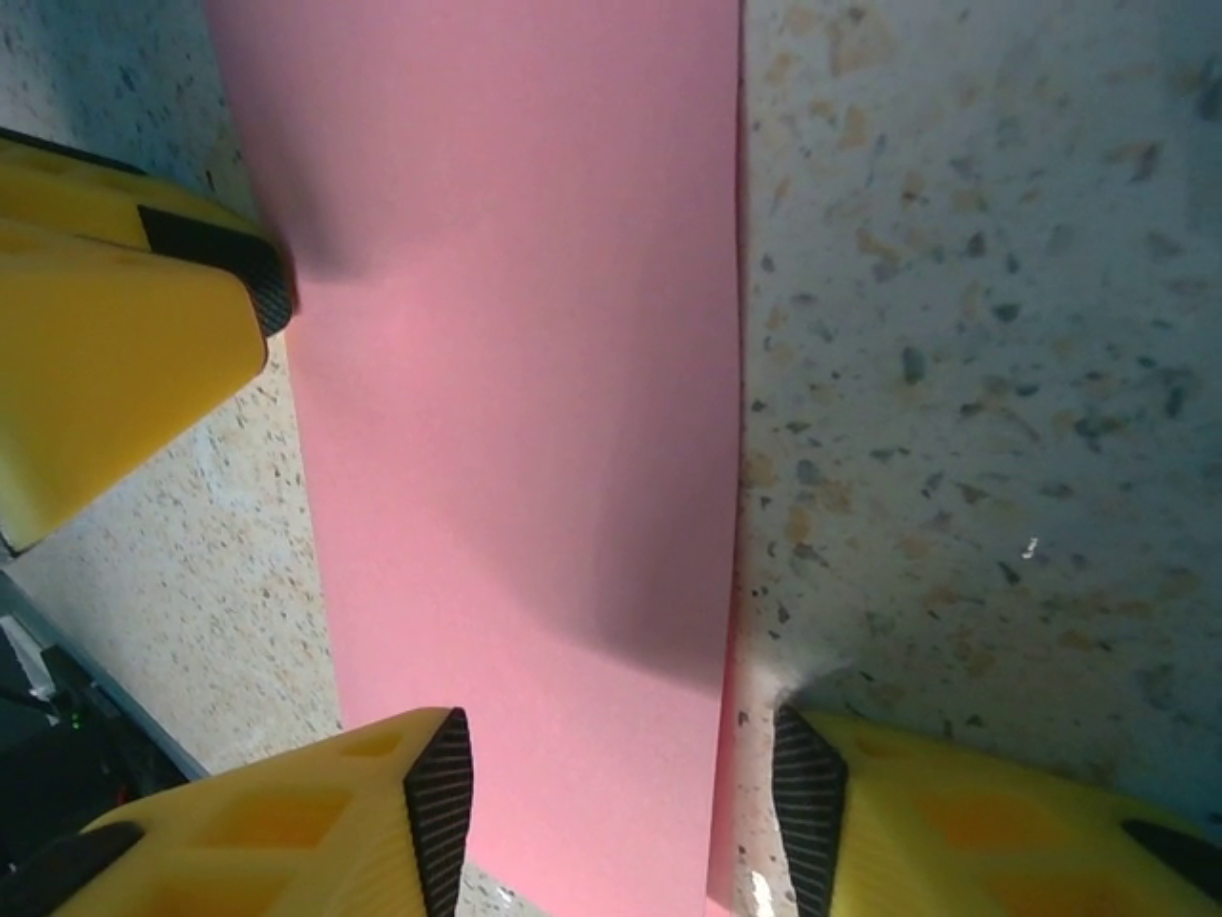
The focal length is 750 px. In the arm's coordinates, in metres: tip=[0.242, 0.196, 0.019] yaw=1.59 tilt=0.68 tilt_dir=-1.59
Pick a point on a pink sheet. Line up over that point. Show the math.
Pink sheet: pixel (493, 180)
Spot straight below the gripper: (684, 687)
Gap right in the picture ≈ -0.029 m
Gap up in the picture ≈ 0.065 m
Picture right, in the arm's axes = (cos(yaw), sin(yaw)) = (cos(1.59), sin(1.59)) = (-0.019, 1.000)
Picture up, in the arm's axes = (-sin(yaw), cos(yaw)) = (-1.000, -0.019)
Move = gap right × picture right + gap up × picture up = -0.029 × (-0.019, 1.000) + 0.065 × (-1.000, -0.019) = (-0.064, -0.030) m
New position = tip + move = (0.242, 0.196) + (-0.064, -0.030) = (0.178, 0.166) m
Length of the move = √((-0.064)² + (-0.030)²) = 0.071 m
Lined up before the move (within 0.02 m)? 0.071 ≥ 0.02, so no
